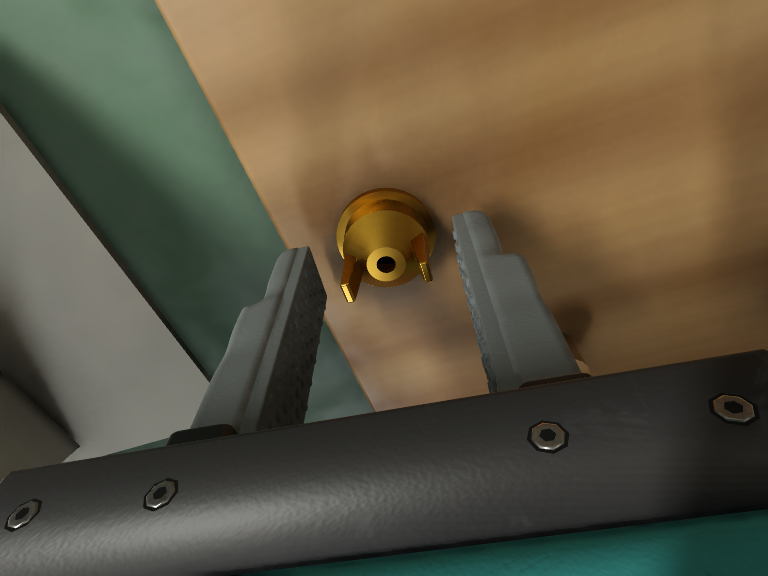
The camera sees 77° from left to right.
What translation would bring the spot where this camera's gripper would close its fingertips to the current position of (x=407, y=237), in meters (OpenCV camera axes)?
(0.006, -0.006, -0.004)

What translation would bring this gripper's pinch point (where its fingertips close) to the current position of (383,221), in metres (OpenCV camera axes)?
(-0.001, -0.011, -0.005)

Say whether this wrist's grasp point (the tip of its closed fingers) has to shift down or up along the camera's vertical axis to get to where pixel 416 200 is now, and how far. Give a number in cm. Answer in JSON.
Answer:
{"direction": "up", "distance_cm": 1.9}

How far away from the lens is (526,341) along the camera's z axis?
0.090 m

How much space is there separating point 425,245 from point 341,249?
0.034 meters

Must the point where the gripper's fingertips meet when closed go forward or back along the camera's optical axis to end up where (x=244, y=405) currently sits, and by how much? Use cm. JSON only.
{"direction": "back", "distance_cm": 5.9}

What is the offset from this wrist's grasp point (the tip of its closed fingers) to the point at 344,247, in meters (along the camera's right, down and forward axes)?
(-0.013, -0.003, 0.002)

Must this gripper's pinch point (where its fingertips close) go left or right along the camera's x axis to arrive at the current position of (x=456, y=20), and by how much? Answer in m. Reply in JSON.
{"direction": "right", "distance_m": 0.019}

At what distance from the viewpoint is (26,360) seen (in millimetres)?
209

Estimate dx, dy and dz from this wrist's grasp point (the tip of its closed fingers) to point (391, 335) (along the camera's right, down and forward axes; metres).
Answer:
(0.002, 0.028, 0.037)

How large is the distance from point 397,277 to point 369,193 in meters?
0.029

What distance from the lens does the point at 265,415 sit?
94 mm

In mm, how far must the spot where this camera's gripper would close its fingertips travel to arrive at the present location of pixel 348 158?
33

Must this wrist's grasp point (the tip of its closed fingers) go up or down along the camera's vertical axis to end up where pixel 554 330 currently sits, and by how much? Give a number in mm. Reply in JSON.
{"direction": "down", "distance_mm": 18}

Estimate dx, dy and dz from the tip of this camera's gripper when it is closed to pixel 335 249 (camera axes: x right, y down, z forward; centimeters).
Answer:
(-1.8, -0.4, 1.7)

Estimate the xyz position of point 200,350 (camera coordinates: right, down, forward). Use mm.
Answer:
(-80, 27, 210)

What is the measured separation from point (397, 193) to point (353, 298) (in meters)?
0.038

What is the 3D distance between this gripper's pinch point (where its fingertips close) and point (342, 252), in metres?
0.021

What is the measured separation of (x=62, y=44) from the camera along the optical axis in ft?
0.477

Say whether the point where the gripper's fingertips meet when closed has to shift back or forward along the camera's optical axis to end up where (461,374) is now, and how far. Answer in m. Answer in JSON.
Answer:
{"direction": "forward", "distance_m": 0.048}
